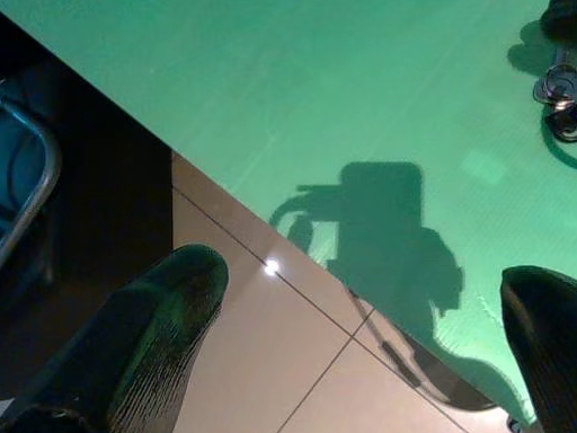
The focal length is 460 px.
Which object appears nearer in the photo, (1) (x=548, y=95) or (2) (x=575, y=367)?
(2) (x=575, y=367)

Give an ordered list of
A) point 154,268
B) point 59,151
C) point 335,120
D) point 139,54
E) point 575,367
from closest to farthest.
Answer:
1. point 575,367
2. point 154,268
3. point 335,120
4. point 139,54
5. point 59,151

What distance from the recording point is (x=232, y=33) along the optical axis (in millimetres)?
330

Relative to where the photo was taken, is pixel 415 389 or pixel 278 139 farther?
pixel 415 389

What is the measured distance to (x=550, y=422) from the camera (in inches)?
2.99

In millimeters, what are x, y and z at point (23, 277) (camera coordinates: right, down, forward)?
(-363, 85, 636)

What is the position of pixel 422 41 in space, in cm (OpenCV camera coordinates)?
(8.4, -11.0, 28.4)

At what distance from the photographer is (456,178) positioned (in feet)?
0.846

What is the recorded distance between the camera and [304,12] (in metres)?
0.316

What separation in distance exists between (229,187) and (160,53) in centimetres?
12.4

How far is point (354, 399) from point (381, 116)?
60.9 cm

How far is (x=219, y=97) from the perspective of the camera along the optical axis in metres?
0.320

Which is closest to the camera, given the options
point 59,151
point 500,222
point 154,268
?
point 154,268

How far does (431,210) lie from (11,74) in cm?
76.7

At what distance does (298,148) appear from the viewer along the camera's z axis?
0.293 metres

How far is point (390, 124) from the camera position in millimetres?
278

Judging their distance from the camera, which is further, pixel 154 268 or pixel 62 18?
pixel 62 18

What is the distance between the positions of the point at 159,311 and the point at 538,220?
0.229 m

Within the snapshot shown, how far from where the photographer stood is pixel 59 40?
1.236 feet

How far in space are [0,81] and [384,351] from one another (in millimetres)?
742

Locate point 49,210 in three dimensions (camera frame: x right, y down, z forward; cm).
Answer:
(-32.9, -0.7, 64.2)

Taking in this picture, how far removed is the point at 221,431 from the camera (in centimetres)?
81.7

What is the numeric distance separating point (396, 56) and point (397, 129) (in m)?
0.049
